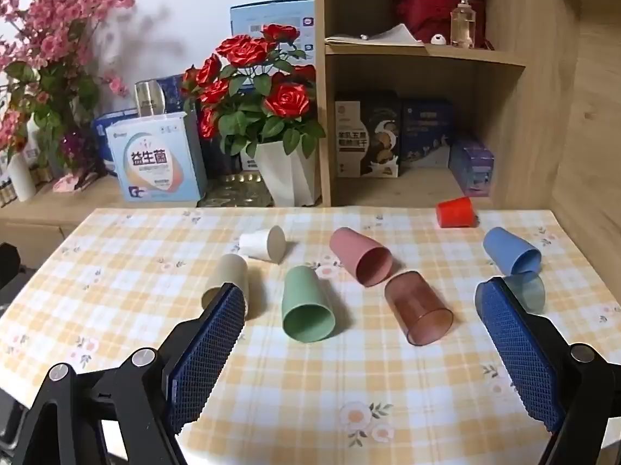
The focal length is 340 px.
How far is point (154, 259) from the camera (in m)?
0.57
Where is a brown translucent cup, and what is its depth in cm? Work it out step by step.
Pixel: (424, 318)
Opposite edges: (396, 318), (438, 296)
Size in pixels = sqrt((438 - 396)**2 + (318 - 296)**2) = 47 px
Physical size ~ 6.3 cm
Distance = focal length * physical size / size in pixels = 340 * 6.3 / 47 = 45.6 cm
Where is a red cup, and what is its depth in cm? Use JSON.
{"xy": [454, 213], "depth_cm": 66.6}
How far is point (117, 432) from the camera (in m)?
0.26
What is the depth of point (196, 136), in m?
0.82
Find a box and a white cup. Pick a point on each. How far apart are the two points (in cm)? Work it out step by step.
Box: at (366, 119), depth ~ 86.7 cm
White cup: at (267, 245), depth ~ 55.3 cm
Difference across the image ~ 33.6 cm
Depth difference = 86.7 - 55.3 = 31.4 cm
Distance = sqrt(difference across the image**2 + depth difference**2) = sqrt(33.6**2 + 31.4**2) = 46.0 cm
